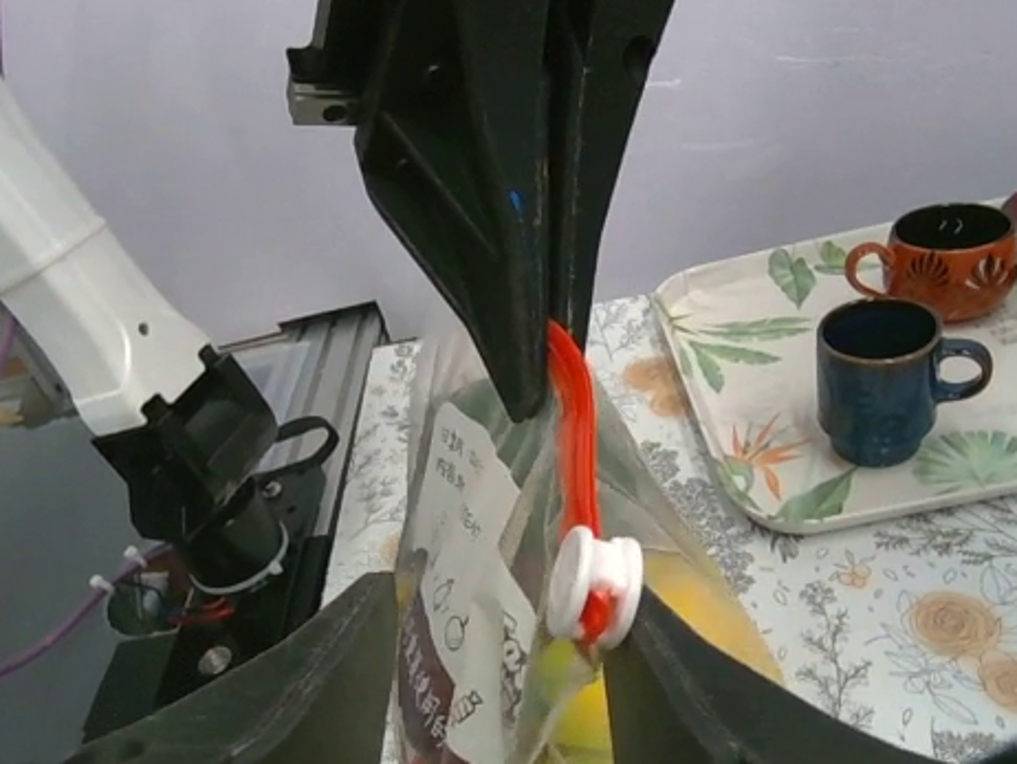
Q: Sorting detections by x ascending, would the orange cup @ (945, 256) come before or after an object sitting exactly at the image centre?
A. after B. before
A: A.
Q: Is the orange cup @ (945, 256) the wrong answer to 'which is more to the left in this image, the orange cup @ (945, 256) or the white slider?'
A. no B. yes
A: B.
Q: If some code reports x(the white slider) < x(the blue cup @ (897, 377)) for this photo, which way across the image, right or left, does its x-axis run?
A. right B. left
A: A.
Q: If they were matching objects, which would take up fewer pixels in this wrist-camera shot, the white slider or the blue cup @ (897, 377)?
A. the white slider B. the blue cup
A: B.
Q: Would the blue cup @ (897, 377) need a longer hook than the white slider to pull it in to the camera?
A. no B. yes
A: B.
